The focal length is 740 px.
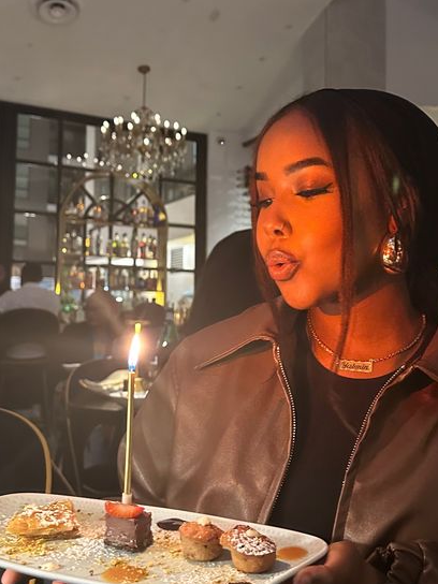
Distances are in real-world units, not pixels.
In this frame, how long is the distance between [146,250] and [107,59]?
8.14 feet

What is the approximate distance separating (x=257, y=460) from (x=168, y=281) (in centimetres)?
956

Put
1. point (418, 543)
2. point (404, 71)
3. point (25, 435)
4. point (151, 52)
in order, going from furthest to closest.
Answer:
point (151, 52)
point (404, 71)
point (25, 435)
point (418, 543)

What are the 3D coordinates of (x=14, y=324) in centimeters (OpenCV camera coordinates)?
(-138, 22, 514)

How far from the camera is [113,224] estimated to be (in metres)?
9.37

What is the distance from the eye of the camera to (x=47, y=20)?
684cm

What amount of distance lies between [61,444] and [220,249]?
2553mm

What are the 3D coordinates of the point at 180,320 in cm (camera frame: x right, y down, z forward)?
(-34, 26, 677)

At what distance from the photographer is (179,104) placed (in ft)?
29.7

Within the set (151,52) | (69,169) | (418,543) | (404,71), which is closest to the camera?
(418,543)

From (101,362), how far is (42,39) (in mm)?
5074

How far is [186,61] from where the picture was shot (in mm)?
7861

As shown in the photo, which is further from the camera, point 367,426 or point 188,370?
point 188,370

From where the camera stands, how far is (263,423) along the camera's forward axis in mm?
840

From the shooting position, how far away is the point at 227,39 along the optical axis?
738 centimetres

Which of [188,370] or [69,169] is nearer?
[188,370]

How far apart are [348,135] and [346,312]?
184 mm

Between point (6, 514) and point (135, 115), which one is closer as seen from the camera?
point (6, 514)

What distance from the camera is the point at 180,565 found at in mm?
678

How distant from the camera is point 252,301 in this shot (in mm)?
1465

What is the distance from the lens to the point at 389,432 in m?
0.77

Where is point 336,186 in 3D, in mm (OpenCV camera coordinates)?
(118, -106, 732)

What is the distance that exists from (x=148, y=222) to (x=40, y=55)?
2.22m
